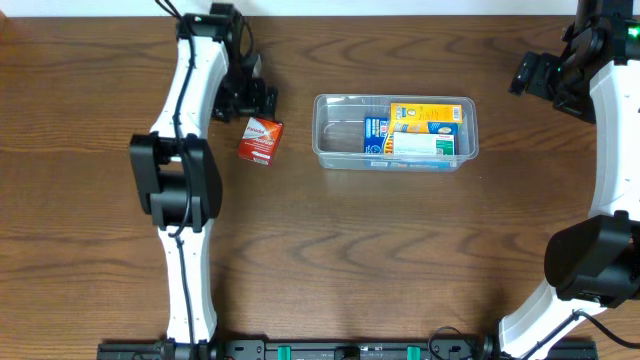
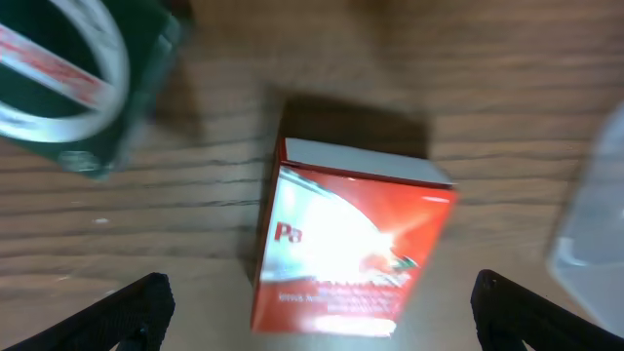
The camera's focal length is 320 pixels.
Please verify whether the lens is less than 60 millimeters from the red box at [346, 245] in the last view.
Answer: No.
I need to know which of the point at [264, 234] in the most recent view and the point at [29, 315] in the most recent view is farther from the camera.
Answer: The point at [29, 315] in the most recent view.
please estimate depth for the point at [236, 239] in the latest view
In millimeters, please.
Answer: Roughly 156 millimeters.
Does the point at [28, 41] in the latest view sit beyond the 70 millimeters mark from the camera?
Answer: Yes.
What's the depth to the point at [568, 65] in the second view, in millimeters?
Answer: Roughly 135 millimeters.
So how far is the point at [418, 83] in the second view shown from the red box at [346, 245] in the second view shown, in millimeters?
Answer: Roughly 73 millimeters.
